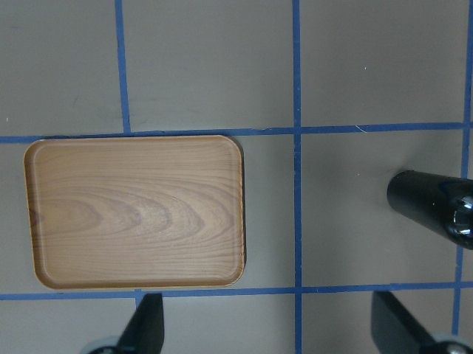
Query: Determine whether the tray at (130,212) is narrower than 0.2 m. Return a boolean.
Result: false
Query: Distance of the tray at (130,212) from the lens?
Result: ~19.9 in
